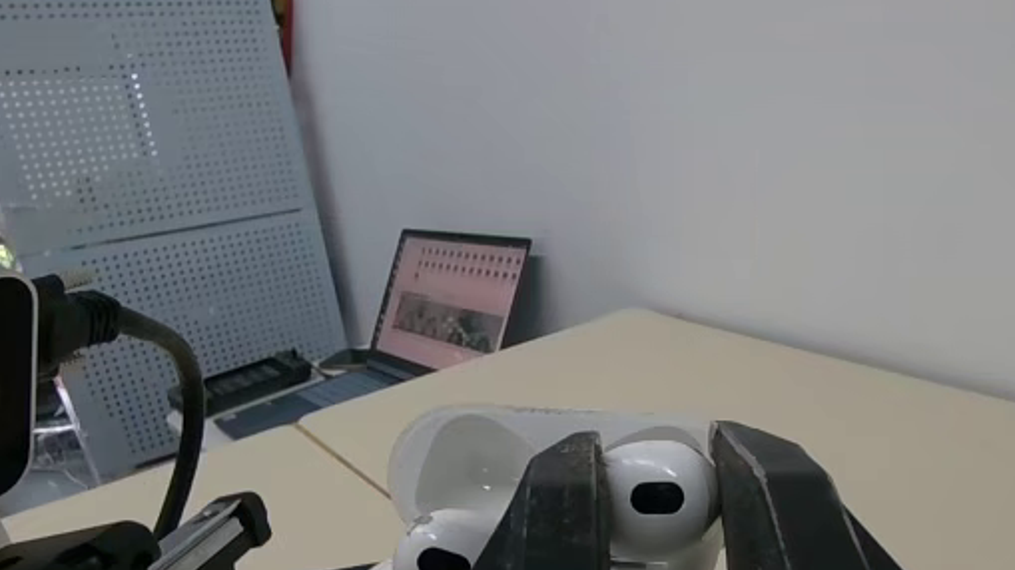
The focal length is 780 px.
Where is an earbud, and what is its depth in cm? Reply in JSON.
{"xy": [663, 487], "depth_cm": 9.2}
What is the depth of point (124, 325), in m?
0.170
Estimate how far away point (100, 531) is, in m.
0.141
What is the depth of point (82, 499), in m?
0.594
